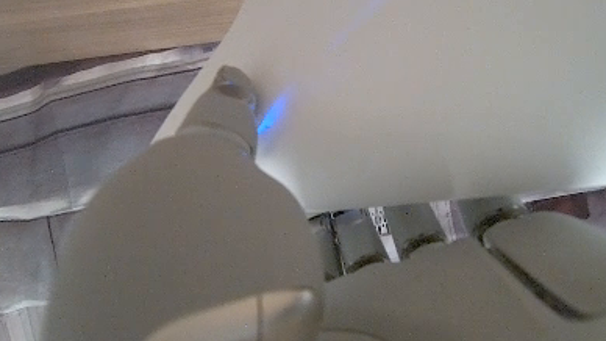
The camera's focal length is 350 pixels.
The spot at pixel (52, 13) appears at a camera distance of 39.4 cm.
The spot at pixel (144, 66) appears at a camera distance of 58.0 cm.
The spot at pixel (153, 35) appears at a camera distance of 50.3 cm.
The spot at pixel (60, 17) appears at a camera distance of 41.0 cm.
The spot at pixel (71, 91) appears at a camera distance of 59.6 cm.
